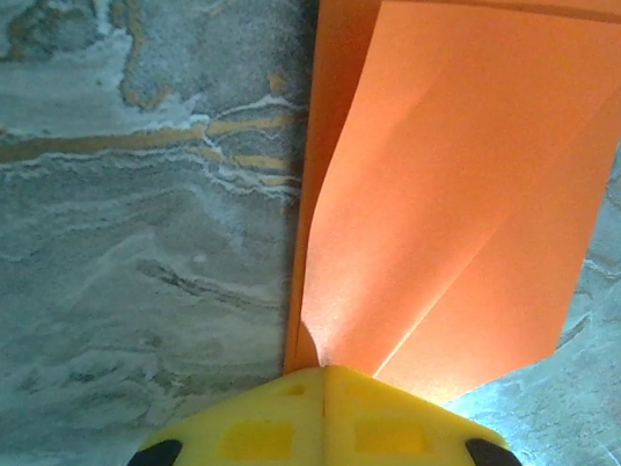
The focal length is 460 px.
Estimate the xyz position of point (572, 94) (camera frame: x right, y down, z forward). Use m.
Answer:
(0.058, -0.030, 0.098)

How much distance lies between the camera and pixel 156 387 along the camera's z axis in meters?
0.074

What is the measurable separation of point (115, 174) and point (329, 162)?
0.105 feet

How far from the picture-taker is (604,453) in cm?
22.1

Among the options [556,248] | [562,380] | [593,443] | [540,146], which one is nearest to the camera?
[540,146]

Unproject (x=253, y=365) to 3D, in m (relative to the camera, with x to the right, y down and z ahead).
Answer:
(-0.010, 0.024, 0.083)

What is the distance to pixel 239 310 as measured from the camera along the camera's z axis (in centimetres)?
7.7

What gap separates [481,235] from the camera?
101 millimetres

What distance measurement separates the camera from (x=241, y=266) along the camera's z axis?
0.074m

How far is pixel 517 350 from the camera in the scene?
131 mm

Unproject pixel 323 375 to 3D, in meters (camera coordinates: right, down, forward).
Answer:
(0.002, 0.026, 0.085)

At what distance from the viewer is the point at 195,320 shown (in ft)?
0.240

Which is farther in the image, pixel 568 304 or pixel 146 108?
pixel 568 304

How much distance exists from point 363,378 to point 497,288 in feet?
0.160

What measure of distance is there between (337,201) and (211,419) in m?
0.040

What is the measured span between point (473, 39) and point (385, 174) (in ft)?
0.092

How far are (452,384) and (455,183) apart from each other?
58 mm

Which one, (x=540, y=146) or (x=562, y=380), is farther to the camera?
(x=562, y=380)

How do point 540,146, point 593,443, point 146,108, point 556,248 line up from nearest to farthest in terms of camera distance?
point 146,108, point 540,146, point 556,248, point 593,443

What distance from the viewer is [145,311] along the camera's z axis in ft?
0.223

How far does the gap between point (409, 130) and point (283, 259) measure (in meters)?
0.031

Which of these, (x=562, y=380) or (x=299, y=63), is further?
(x=562, y=380)

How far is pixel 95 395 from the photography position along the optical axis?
69 mm
